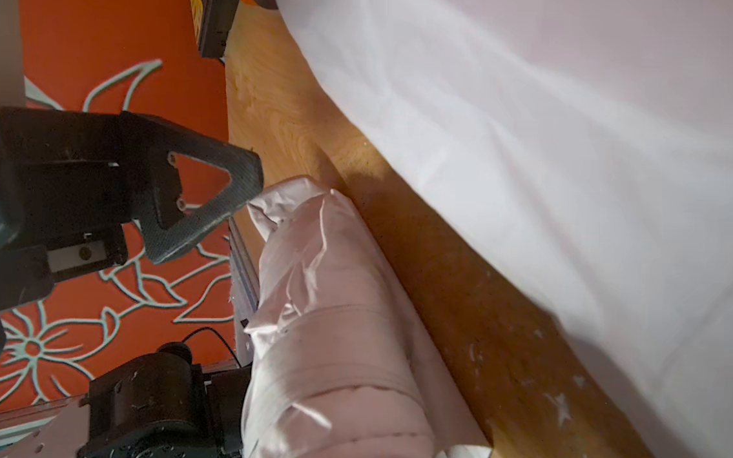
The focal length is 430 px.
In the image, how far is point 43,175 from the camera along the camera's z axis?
0.565ft

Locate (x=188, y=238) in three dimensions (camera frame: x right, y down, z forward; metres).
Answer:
(-0.081, 0.005, 0.197)

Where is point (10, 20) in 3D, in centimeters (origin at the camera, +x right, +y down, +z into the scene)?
(-13.1, -7.1, 16.4)

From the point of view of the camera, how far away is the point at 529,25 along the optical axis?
68 millimetres

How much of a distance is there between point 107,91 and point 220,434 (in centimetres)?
39.4

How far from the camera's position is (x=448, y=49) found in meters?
0.083

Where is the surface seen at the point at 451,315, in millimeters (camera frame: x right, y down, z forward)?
(29, 28, 149)

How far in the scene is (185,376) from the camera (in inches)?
12.97

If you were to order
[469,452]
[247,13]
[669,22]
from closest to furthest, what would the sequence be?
[669,22], [469,452], [247,13]

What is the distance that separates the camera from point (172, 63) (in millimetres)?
519

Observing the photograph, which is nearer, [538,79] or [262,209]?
[538,79]

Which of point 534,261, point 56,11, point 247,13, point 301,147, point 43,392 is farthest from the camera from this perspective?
point 43,392

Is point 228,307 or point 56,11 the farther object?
point 228,307

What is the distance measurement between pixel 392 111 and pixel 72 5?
0.513 m

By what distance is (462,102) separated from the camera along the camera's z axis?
0.084 m

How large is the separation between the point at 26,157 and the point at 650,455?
0.214 meters

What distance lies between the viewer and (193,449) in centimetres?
29.8

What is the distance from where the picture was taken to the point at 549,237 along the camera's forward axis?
0.243 ft

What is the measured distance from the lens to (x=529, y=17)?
0.222 ft

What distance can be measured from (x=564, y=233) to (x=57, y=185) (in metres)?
0.191
